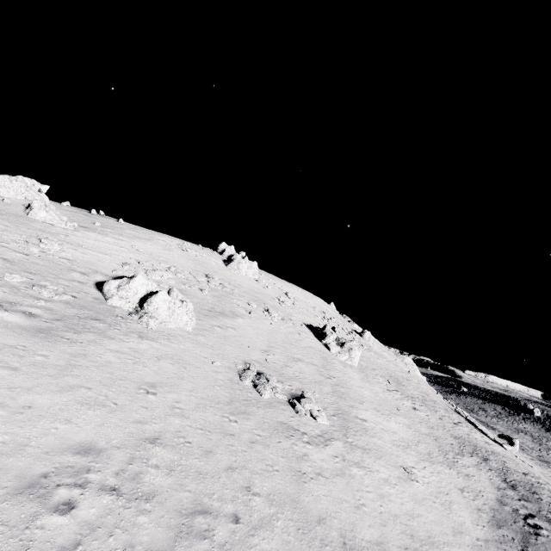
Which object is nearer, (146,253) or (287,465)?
(287,465)

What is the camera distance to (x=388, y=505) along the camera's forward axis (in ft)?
45.9

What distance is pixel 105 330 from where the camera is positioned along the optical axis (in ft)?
54.9

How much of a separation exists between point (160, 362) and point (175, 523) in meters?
9.03

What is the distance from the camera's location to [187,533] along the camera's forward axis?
8.32m

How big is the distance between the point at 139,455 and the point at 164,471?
3.61ft

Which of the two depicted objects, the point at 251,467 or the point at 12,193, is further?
the point at 12,193

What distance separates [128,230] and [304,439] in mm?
37738

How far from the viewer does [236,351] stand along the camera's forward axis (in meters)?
22.5

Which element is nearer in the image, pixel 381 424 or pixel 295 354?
pixel 381 424

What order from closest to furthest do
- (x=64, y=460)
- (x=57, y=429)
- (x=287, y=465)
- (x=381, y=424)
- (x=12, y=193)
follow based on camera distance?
(x=64, y=460)
(x=57, y=429)
(x=287, y=465)
(x=381, y=424)
(x=12, y=193)

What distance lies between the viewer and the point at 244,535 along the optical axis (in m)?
9.05

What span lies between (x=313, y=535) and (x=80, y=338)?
14.3 metres

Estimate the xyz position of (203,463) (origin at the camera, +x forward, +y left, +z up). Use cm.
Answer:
(1099, 287, -751)

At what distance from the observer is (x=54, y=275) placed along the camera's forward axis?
66.8ft

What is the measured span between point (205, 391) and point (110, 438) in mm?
5945

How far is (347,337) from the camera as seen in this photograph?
51938 millimetres

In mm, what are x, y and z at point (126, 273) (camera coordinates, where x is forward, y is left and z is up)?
(26484, 14359, 207)

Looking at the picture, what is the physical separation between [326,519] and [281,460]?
2915 mm

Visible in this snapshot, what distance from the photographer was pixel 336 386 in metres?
26.1

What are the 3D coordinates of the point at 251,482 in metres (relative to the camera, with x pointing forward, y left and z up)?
(11.23, 0.97, -8.44)

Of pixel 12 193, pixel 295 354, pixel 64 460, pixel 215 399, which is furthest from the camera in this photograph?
pixel 12 193

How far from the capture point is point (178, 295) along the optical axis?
72.7 ft
